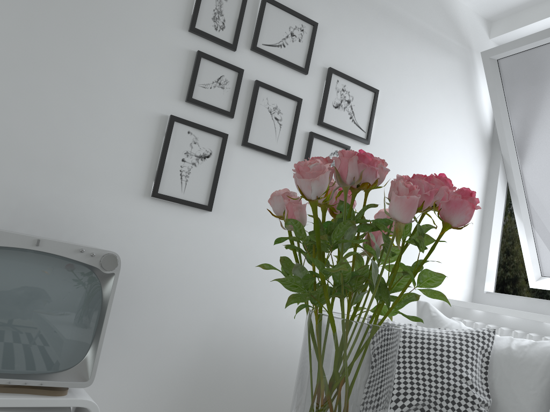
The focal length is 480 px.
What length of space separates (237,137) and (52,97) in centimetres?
66

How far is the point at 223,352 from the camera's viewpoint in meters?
1.81

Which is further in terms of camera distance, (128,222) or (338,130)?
(338,130)

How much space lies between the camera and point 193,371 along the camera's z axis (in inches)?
68.9

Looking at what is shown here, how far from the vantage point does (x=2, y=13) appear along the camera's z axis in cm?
147

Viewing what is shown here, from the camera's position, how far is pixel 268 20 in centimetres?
194

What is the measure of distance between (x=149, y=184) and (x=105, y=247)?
0.87 ft

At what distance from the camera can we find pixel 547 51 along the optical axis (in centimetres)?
228

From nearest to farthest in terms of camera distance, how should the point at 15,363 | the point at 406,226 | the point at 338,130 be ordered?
1. the point at 406,226
2. the point at 15,363
3. the point at 338,130

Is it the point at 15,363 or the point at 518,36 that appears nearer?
the point at 15,363

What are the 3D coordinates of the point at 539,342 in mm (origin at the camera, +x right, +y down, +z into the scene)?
(950, 491, 1711)

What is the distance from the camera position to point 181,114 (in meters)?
1.75

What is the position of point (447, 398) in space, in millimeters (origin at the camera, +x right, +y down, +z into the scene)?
(576, 644, 1588)

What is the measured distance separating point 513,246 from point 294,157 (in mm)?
6103

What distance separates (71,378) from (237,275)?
2.52 feet

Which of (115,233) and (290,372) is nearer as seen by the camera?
(115,233)

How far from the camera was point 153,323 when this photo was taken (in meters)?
1.68

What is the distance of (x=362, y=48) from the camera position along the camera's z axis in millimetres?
2203

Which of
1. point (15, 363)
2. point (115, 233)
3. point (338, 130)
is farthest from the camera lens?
point (338, 130)

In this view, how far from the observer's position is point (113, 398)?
5.27 ft

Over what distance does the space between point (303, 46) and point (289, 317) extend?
1.14 meters

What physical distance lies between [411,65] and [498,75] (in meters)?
0.52

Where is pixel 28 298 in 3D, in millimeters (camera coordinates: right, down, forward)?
(-594, 224, 1149)
